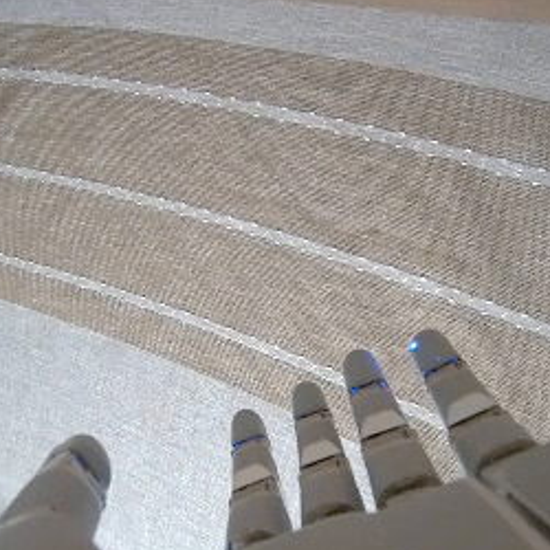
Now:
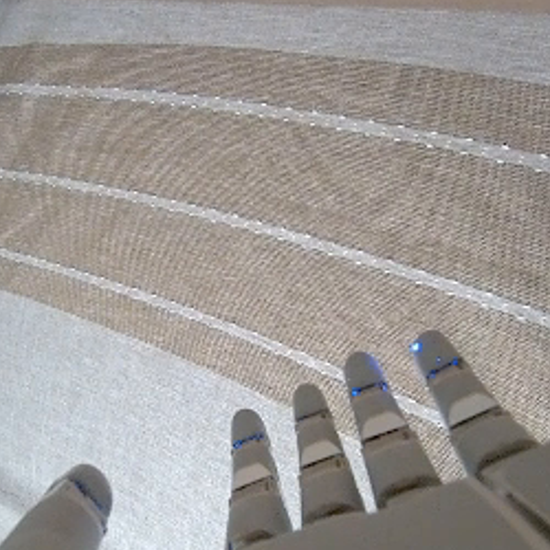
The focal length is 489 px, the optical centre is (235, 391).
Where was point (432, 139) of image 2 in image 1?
[369, 133]
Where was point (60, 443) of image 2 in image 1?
[10, 436]
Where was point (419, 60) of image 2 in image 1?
[354, 56]
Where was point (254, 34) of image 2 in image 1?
[196, 22]
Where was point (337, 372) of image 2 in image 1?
[286, 356]
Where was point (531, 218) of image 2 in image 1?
[458, 209]
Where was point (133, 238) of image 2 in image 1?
[79, 226]
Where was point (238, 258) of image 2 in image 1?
[187, 246]
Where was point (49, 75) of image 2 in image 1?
out of view
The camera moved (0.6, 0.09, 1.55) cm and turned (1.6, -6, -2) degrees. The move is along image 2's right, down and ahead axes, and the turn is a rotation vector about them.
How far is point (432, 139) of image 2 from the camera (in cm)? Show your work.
In image 1: (369, 133)
Lens distortion: small, but non-square pixels can throw off triangulation
Depth by eye ≈ 44.3 cm
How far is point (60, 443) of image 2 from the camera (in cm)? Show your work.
In image 1: (10, 436)
Lens distortion: small
Corrected for the turn = (10, 436) rotated by (-1.6, 6, 2) degrees = (67, 441)
Parallax in x = 67 − 60 = 7 px, too small to triangulate
Depth by eye ≈ 74.9 cm
